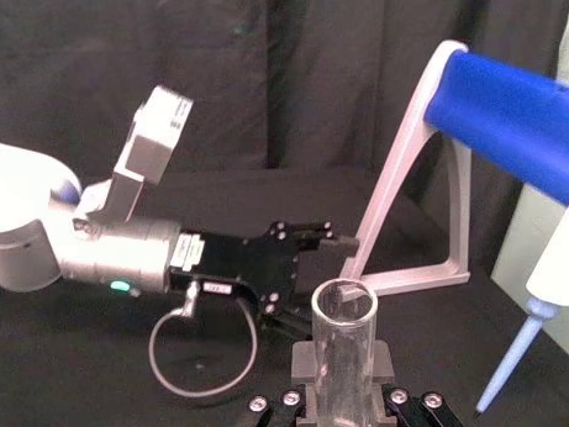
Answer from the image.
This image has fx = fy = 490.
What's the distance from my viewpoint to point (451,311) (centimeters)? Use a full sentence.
Point (451,311) sits 53.1 centimeters from the camera.
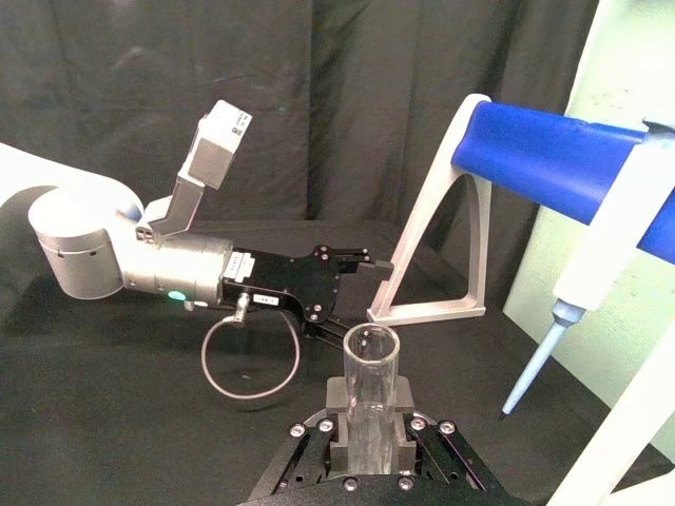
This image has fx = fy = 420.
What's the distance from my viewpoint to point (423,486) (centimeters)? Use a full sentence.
Point (423,486) sits 9.5 centimeters from the camera.
